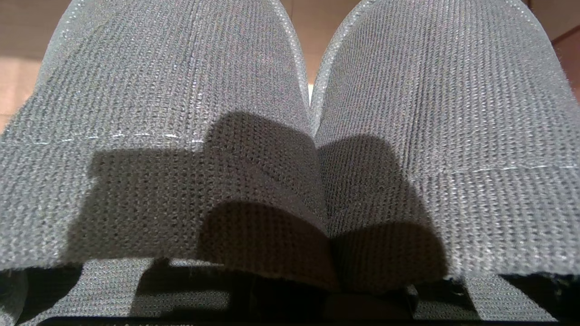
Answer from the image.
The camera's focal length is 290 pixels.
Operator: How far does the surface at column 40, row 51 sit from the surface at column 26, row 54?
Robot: 1.1in
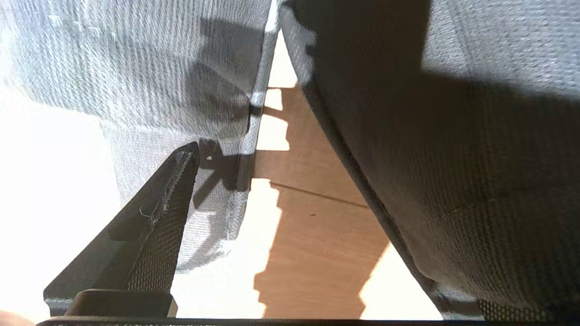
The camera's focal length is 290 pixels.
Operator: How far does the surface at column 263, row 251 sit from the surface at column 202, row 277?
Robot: 2.1in
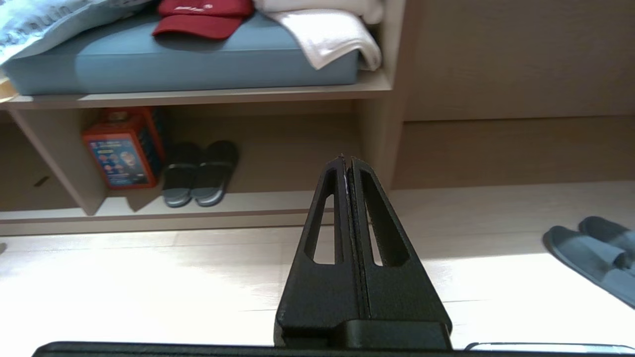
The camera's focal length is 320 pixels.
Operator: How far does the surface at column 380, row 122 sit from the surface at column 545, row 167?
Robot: 29.4in
